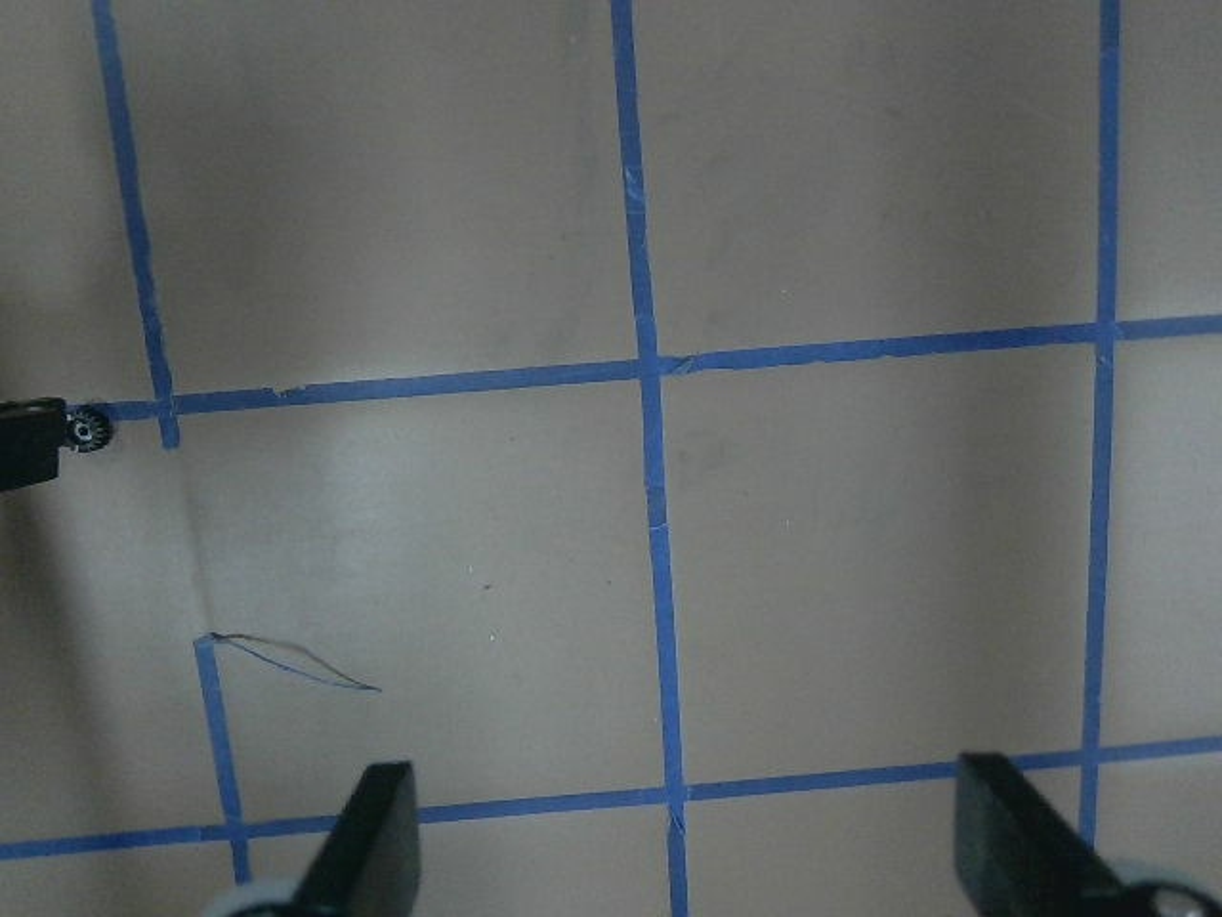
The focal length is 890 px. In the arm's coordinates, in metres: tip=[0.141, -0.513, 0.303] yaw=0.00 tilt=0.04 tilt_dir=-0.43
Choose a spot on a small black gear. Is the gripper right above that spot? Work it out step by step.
Small black gear: pixel (90, 428)
Going straight down, the gripper lands at: (619, 500)
Offset right in the image ≈ -0.262 m
Offset up in the image ≈ 0.047 m
Image right, in the arm's axes = (cos(yaw), sin(yaw)) = (cos(0.00), sin(0.00)) = (1.000, 0.000)
Image up, in the arm's axes = (-sin(yaw), cos(yaw)) = (0.000, 1.000)
Move = offset right × image right + offset up × image up = -0.262 × (1.000, 0.000) + 0.047 × (0.000, 1.000) = (-0.262, 0.047) m
Goal = tip + move = (0.141, -0.513) + (-0.262, 0.047) = (-0.121, -0.466) m
Distance to move = √((-0.262)² + 0.047²) = 0.266 m
Lined up (within 0.02 m)? 0.266 ≥ 0.02, so no
